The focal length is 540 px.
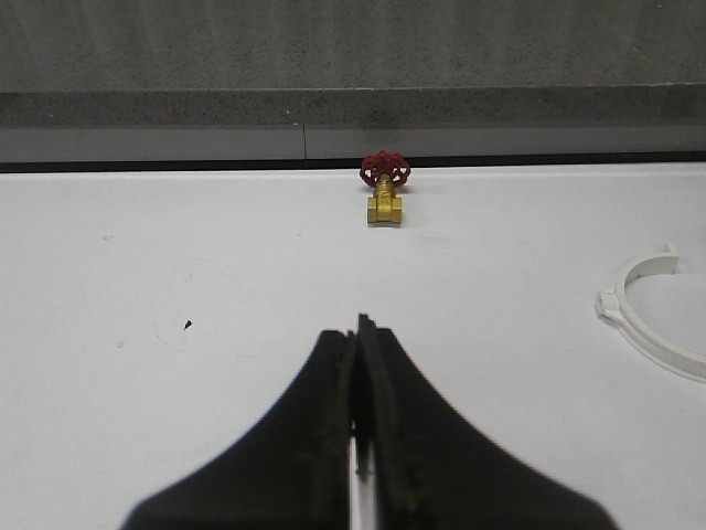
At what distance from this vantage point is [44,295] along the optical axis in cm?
47.5

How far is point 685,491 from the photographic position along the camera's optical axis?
331mm

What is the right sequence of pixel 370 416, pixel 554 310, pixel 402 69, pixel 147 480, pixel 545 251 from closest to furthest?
pixel 370 416, pixel 147 480, pixel 554 310, pixel 545 251, pixel 402 69

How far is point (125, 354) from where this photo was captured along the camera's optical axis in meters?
0.423

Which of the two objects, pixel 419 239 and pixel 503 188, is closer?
pixel 419 239

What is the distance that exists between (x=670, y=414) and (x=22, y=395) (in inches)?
17.95

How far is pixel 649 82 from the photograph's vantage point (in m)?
0.554

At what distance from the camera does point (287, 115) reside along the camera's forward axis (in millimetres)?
582

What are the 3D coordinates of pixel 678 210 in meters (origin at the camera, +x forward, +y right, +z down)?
(0.543, 0.324, -0.030)

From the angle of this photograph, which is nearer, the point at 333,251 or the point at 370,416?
the point at 370,416

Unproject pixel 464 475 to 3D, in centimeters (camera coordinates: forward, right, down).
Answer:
(6.7, 1.4, 2.9)

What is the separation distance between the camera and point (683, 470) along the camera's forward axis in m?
0.341

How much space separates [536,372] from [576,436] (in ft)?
0.174

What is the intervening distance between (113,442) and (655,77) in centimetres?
58.9

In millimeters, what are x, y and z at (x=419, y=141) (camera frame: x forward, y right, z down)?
(605, 74, -110)

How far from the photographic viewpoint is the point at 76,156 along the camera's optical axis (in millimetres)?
622

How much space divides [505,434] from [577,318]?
5.07 inches

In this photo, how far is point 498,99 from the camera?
22.22 inches

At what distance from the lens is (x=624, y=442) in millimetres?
357

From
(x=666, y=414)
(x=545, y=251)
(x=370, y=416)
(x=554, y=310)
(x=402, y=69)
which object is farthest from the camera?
(x=402, y=69)

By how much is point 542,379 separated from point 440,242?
0.547ft

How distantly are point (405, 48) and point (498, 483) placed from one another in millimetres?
532
